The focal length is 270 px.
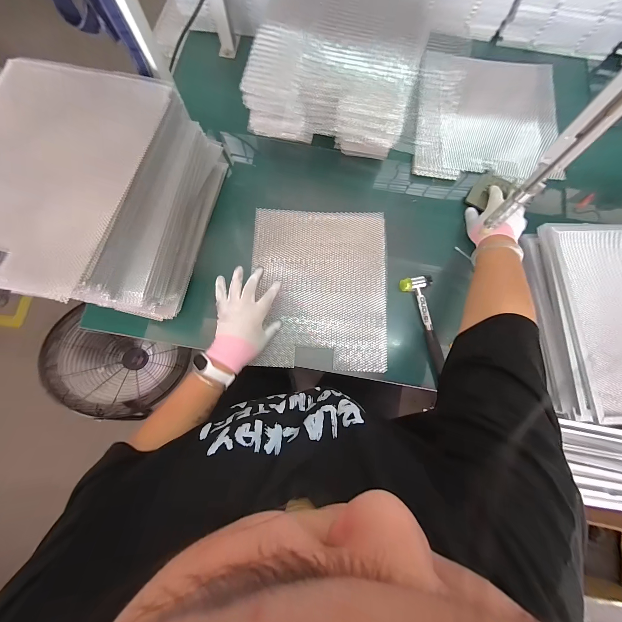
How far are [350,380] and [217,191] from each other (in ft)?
1.856

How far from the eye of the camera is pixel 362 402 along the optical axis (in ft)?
2.310

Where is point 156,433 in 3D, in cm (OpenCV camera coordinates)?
(-22.6, 17.9, 38.8)

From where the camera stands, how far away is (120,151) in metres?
0.524

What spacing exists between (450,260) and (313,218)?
1.071 ft

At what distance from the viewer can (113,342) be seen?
89.2cm

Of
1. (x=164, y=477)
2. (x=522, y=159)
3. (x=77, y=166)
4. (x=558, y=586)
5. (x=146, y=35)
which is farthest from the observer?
(x=522, y=159)

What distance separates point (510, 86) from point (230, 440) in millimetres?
956

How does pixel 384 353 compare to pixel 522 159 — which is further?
pixel 522 159

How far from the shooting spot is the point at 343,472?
0.297 meters

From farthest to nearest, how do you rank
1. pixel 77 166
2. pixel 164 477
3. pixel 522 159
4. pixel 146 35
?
1. pixel 522 159
2. pixel 77 166
3. pixel 146 35
4. pixel 164 477

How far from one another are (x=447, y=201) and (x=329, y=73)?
348 millimetres

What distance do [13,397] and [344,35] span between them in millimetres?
1972

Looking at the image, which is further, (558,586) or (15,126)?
(15,126)

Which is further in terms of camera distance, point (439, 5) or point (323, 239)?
point (439, 5)

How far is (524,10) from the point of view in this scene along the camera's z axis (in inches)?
24.47

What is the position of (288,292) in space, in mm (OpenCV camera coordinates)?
(-45, -38, 538)

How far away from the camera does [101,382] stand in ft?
2.864

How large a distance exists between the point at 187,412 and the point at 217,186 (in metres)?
0.449

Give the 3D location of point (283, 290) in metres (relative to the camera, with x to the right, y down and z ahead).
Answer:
(-0.056, -0.042, 0.537)

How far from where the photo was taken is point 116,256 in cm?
38.5

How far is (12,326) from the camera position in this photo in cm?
127.3

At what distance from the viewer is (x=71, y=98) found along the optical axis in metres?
0.442
